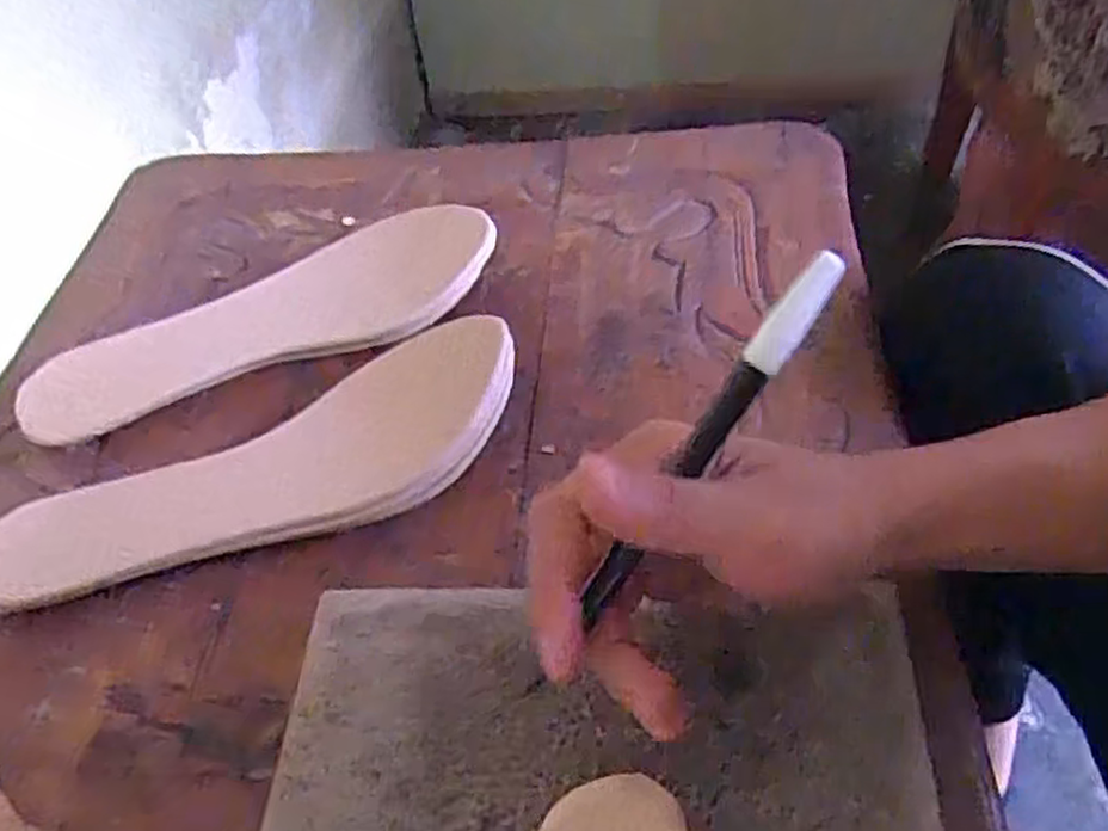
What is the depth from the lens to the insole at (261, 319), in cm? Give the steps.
Opposite edges: (21, 434), (497, 234)
True span parallel to the image plane ≈ 26.3 cm
Apparent span = √((497 - 21)² + (434 - 234)²) = 516 px
Focal length ≈ 910 px
Depth = focal length · true span / apparent span = 910 · 26.3 / 516 = 46.4 cm
